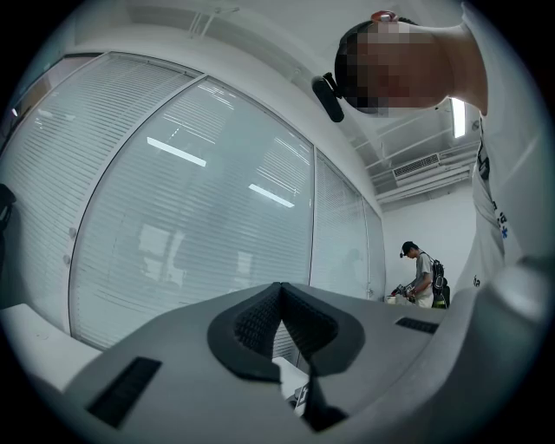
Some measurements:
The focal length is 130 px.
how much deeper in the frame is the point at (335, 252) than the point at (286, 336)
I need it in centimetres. 38.2 centimeters.
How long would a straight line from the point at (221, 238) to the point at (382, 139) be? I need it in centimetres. 262.3 centimeters.
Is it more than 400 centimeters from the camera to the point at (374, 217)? No.
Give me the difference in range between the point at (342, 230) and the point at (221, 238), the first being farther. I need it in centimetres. 54.9 centimeters.
